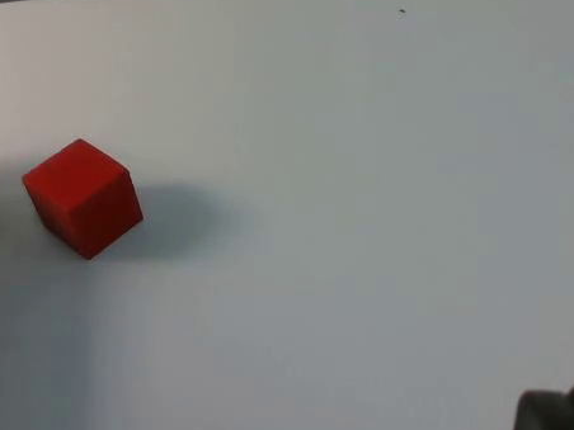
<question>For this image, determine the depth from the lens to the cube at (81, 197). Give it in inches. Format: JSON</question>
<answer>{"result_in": 19.1}</answer>
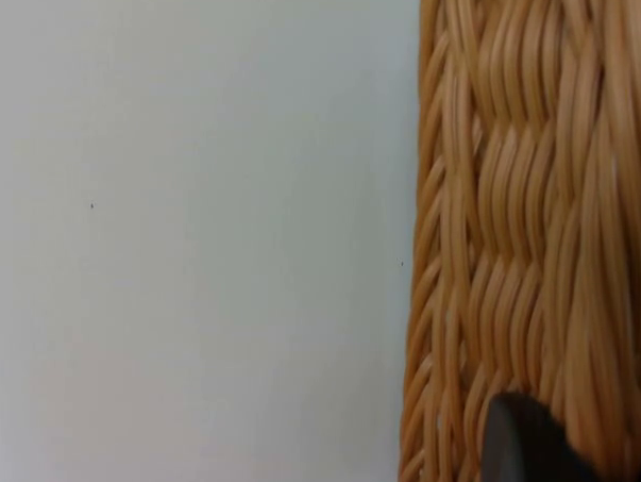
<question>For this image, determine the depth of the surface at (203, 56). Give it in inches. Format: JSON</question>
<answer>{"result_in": 8.9}</answer>
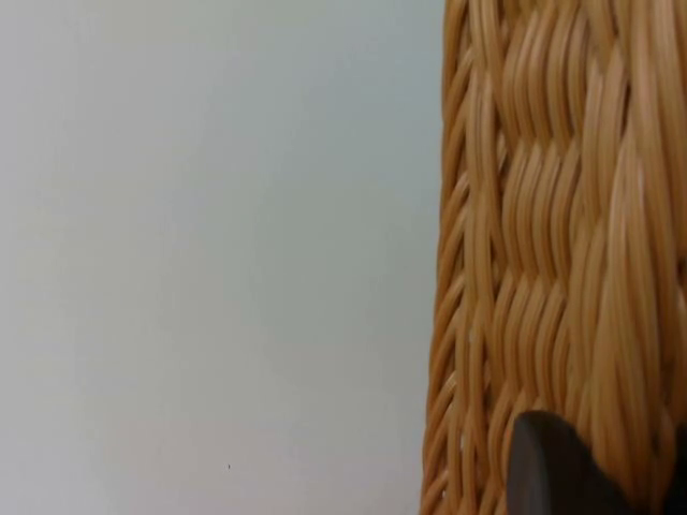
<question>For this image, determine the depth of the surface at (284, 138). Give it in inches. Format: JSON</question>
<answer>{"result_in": 10.6}</answer>
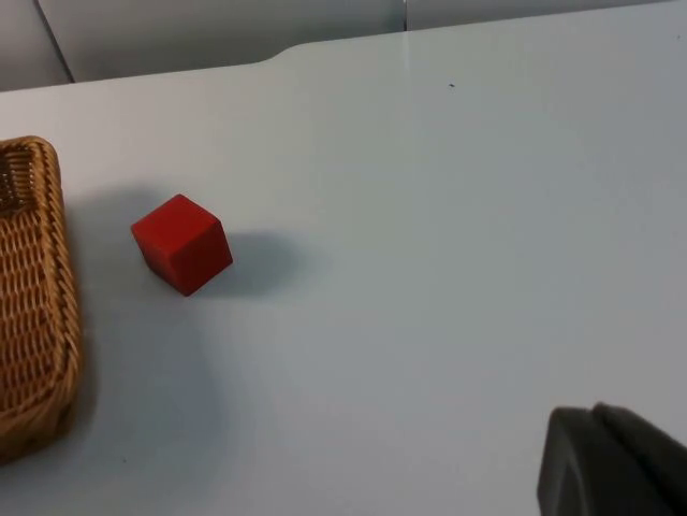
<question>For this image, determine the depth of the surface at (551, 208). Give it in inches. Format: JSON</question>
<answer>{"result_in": 21.6}</answer>
